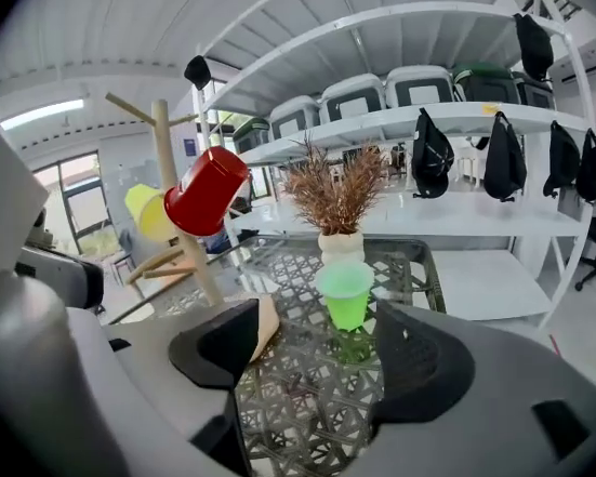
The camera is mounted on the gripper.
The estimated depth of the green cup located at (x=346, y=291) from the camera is 16.9 cm.
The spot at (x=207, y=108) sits 78.0 cm from the camera.
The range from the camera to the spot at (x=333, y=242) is 31.0 cm.
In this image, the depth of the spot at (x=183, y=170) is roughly 343.7 cm.
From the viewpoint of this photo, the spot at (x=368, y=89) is 47.4 cm away.
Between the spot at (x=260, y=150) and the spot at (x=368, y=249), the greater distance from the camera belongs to the spot at (x=260, y=150).
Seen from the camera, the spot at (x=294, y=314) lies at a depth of 27.0 cm.
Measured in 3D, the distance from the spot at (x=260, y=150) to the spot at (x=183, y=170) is 401.5 cm.
